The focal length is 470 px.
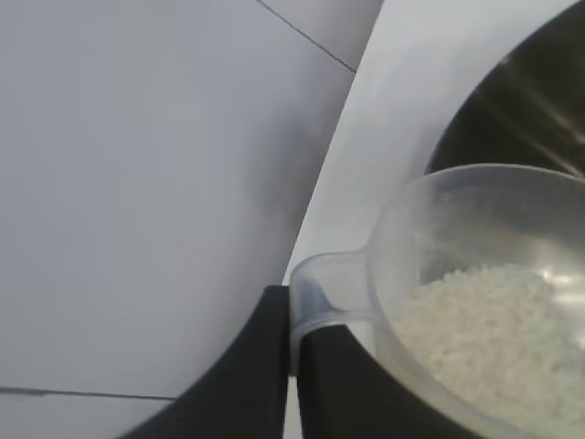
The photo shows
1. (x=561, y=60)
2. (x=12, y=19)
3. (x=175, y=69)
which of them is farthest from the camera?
(x=175, y=69)

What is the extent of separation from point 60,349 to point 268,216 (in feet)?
0.79

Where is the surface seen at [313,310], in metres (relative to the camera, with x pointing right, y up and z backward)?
(0.003, -0.022, -0.102)

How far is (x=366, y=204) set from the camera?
399 millimetres

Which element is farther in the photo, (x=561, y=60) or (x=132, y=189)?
(x=132, y=189)

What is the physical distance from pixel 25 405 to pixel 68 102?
10.02 inches

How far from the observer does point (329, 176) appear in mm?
448

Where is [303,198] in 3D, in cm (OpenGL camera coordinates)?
(0.7, 1.1, -57.0)

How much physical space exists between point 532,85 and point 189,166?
325mm

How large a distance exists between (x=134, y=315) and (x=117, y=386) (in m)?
0.07

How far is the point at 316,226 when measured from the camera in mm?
437

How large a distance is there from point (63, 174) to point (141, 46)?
0.440 ft

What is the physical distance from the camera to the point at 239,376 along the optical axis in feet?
0.26

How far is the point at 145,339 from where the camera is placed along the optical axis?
0.46 meters

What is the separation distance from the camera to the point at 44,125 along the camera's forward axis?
387mm

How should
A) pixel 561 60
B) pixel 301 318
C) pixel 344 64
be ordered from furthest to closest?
pixel 344 64 > pixel 561 60 > pixel 301 318

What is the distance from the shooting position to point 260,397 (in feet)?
0.23

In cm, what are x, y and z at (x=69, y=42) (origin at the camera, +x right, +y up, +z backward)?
(-18.9, 13.5, -39.2)

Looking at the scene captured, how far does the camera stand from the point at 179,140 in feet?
1.52

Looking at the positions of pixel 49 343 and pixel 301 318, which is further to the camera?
pixel 49 343

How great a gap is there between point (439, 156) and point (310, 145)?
12.81 inches

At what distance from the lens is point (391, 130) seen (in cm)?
40.7

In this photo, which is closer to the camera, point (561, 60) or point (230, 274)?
point (561, 60)
